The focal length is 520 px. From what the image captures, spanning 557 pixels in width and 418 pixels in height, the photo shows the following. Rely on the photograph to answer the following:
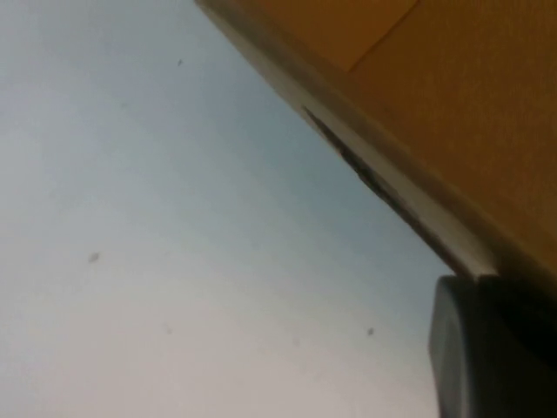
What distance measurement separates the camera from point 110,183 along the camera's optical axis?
38.9cm

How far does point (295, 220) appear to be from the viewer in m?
0.36

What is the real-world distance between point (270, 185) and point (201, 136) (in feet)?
0.22

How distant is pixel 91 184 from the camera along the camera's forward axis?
0.39 meters

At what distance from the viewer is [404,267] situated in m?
0.33

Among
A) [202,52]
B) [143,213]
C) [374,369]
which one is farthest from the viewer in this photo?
[202,52]

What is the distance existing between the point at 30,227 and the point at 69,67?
137 mm

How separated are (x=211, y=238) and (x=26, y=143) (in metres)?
0.17

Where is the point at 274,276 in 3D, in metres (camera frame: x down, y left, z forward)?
(0.037, -0.003, 0.346)

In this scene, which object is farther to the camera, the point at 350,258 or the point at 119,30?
the point at 119,30

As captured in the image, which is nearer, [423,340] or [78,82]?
[423,340]

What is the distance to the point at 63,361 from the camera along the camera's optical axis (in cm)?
35.2

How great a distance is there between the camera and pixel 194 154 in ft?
1.26

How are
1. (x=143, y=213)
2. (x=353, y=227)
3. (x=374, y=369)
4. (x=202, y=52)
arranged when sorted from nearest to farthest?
1. (x=374, y=369)
2. (x=353, y=227)
3. (x=143, y=213)
4. (x=202, y=52)

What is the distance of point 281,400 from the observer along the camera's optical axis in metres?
0.32

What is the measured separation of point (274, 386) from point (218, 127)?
7.39 inches

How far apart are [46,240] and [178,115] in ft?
0.44

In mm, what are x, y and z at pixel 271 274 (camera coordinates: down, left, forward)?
(36, 0, 347)

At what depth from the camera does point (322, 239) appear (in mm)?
349

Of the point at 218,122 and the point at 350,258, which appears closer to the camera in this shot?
the point at 350,258

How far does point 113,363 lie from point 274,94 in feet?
0.72

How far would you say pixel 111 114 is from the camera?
0.41m

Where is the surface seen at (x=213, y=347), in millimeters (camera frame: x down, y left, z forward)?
(82, 37, 338)
